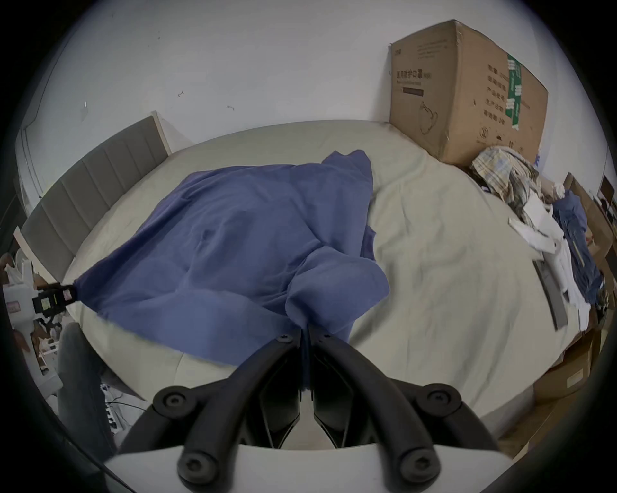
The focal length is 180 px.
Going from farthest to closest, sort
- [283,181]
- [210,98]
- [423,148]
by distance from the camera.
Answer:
[210,98] > [423,148] > [283,181]

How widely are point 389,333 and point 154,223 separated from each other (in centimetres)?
45.2

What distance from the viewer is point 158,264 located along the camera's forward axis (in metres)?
0.231

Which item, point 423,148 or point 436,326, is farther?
point 423,148

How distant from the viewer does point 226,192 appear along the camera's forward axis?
338 mm

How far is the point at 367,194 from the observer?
287 millimetres

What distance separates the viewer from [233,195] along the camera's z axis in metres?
0.324

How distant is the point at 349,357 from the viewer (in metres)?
0.066

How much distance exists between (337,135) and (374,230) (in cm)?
52.6

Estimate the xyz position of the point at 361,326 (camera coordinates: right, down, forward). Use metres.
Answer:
(0.053, 0.080, 0.169)

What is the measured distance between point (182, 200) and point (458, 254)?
20.79 inches

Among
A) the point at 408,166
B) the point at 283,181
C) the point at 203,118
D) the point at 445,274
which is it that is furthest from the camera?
the point at 203,118

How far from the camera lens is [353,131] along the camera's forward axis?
0.646 m

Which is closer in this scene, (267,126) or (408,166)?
(408,166)

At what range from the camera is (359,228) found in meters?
0.239

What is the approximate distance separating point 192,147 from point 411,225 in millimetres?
1289

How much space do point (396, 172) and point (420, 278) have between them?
0.285 meters

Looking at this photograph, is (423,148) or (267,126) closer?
(423,148)

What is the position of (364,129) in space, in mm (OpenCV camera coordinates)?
(245, -519, 672)

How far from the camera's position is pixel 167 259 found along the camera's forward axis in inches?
9.33

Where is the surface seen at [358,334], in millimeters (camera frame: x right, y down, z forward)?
(49, 86, 163)

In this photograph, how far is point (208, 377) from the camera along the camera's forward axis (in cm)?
14.2

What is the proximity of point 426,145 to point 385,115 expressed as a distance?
0.499m
